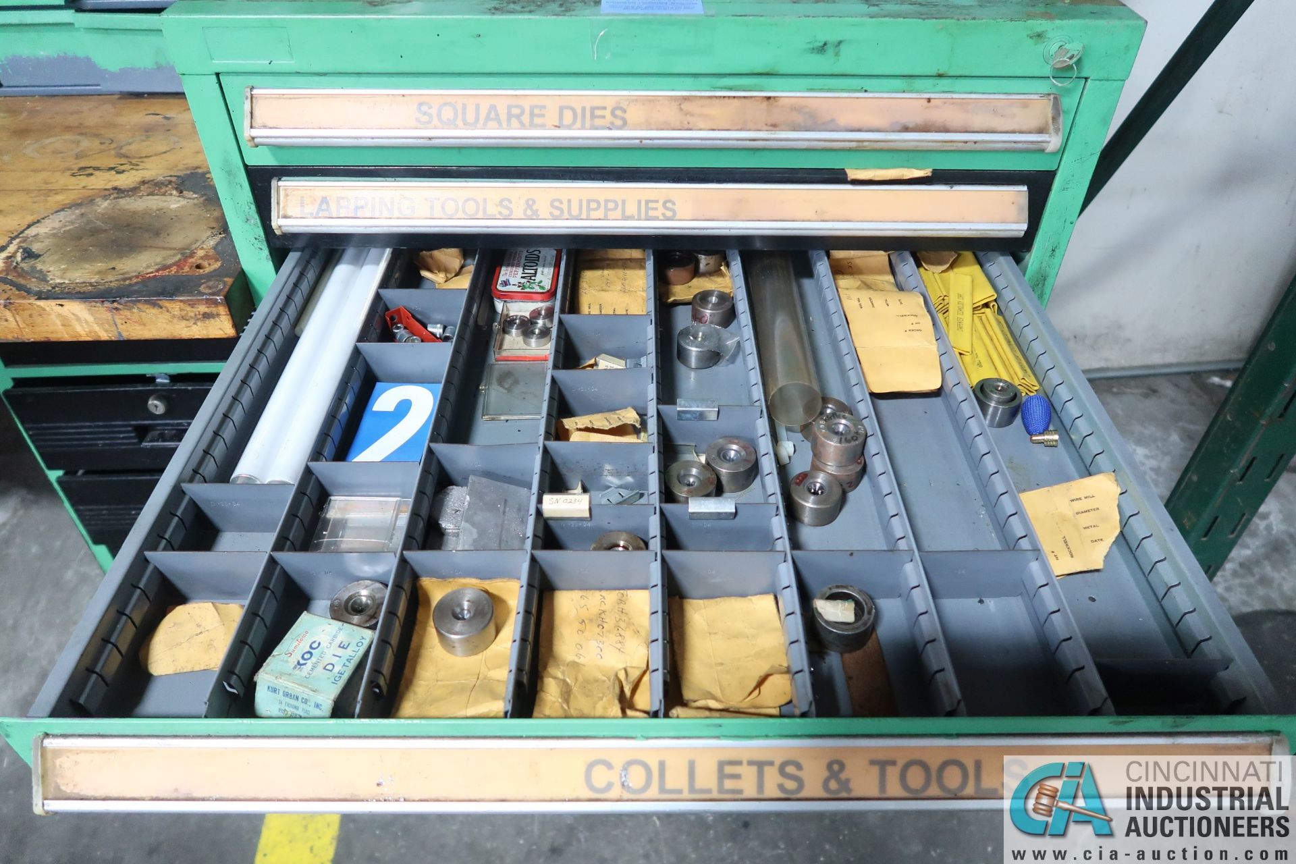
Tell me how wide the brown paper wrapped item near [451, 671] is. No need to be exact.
I'd estimate 2 inches.
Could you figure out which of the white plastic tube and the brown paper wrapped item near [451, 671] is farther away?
Probably the white plastic tube.
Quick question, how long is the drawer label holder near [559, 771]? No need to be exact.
It's about 24 inches long.
